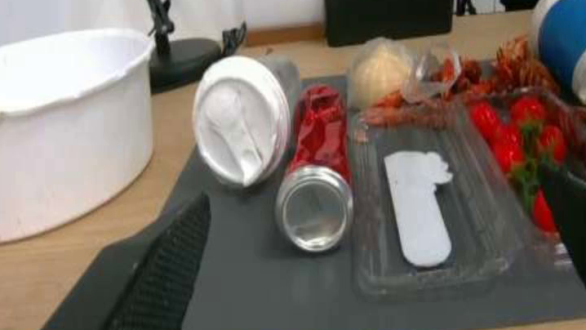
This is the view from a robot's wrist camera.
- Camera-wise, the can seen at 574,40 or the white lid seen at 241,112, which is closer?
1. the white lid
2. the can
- 1
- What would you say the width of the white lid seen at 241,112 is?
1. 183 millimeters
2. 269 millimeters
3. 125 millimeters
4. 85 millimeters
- 4
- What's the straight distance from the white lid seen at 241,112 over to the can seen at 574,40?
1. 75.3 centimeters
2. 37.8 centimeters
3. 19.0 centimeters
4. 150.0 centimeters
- 2
